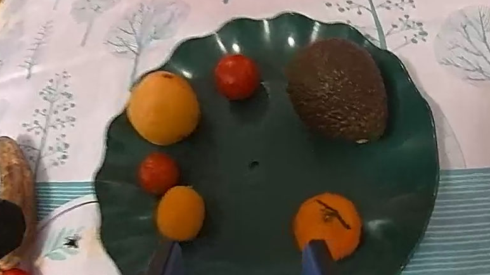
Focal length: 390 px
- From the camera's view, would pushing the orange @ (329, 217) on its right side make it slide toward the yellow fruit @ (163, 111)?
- Yes.
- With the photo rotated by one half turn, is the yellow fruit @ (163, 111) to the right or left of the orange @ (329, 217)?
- Right.
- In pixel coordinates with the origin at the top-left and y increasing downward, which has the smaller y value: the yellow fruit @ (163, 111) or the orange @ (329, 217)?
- The yellow fruit.
